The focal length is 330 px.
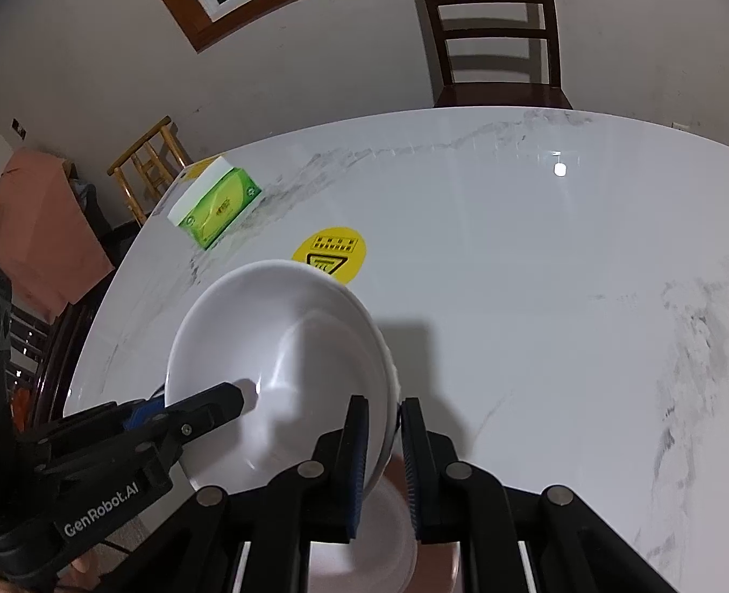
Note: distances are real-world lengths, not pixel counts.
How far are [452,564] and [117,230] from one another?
9.940 ft

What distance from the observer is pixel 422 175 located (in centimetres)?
39.7

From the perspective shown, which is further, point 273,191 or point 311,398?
point 273,191

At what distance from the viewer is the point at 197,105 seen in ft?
3.69

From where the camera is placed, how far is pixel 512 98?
69.6 cm

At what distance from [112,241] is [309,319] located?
3.05 meters

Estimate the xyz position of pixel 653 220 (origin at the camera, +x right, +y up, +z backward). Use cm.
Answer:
(31.6, 9.2, -25.3)

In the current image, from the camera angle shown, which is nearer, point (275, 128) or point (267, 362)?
point (267, 362)

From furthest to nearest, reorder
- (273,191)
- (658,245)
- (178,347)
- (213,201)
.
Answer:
(273,191) → (213,201) → (658,245) → (178,347)

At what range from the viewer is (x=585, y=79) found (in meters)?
0.70

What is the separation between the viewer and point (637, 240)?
0.824 feet

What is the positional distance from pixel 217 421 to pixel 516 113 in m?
0.53

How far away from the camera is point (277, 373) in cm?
17.5

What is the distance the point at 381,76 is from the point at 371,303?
3.183 feet

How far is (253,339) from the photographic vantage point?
168mm

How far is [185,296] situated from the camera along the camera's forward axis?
0.45m

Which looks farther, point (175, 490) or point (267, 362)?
point (175, 490)

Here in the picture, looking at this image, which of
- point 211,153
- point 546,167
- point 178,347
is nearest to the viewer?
point 178,347

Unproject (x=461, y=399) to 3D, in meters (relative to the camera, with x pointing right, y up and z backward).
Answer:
(0.077, -0.081, -0.246)

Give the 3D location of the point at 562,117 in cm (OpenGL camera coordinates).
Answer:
(29.3, 27.9, -38.1)

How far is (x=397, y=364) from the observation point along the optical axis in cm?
28.1

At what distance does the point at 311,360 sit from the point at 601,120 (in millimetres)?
526

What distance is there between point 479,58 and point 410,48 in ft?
0.72
